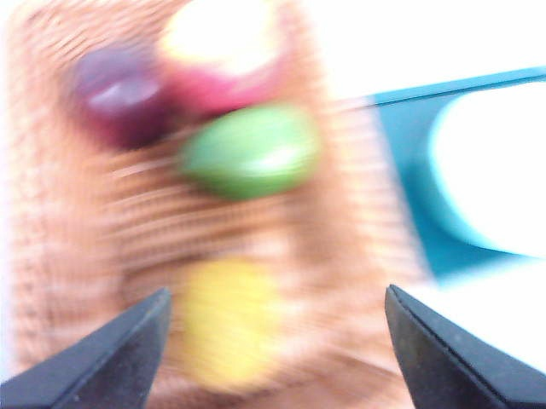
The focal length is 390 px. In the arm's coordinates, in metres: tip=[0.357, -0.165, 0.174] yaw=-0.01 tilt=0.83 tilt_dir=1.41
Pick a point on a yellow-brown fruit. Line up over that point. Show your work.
Yellow-brown fruit: at (229, 319)
Going straight down, the gripper lands at: (253, 339)
Offset right in the picture ≈ -0.014 m
Offset up in the picture ≈ 0.009 m
Picture right, in the arm's axes = (cos(yaw), sin(yaw)) = (cos(-0.01), sin(-0.01)) = (1.000, -0.010)
Picture up, in the arm's axes = (-sin(yaw), cos(yaw)) = (0.010, 1.000)
Move = offset right * picture right + offset up * picture up = -0.014 * (1.000, -0.010) + 0.009 * (0.010, 1.000) = (-0.014, 0.009) m
New position = tip + move = (0.357, -0.165) + (-0.014, 0.009) = (0.343, -0.156) m
Length of the move = sqrt((-0.014)^2 + 0.009^2) = 0.017 m
Lined up already (within 0.02 m)? 0.017 < 0.02, so yes
